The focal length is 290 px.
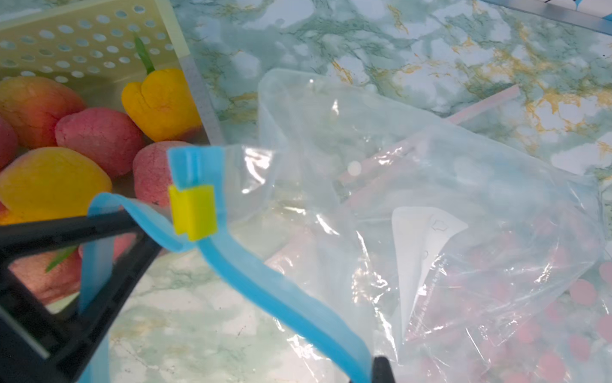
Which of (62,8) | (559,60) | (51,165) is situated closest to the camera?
(51,165)

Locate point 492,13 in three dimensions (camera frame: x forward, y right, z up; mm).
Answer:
(367, 253, 226)

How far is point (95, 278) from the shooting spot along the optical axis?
0.16m

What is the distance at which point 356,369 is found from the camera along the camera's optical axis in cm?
7.9

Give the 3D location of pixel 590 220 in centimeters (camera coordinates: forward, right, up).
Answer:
(30.8, 36.5, -3.4)

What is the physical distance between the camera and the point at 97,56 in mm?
334

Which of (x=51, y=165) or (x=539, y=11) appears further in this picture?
(x=539, y=11)

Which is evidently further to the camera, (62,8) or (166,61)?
(166,61)

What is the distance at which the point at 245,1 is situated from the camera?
37.6 centimetres

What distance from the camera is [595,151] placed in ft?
1.09

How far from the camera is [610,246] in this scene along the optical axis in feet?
1.02

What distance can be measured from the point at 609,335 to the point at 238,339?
456 millimetres

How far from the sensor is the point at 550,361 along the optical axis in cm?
29.2

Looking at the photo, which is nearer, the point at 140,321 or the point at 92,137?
the point at 92,137

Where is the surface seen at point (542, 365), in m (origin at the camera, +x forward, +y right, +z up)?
(0.292, 0.286, -0.198)

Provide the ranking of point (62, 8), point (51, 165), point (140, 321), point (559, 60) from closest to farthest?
point (51, 165), point (62, 8), point (140, 321), point (559, 60)

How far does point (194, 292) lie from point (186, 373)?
0.08m

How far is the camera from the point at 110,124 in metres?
0.30

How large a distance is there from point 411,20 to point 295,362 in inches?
16.17

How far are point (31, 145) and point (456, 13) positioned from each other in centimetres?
48.4

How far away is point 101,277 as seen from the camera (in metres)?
0.16

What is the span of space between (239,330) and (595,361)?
434 mm

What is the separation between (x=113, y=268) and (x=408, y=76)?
1.127 feet
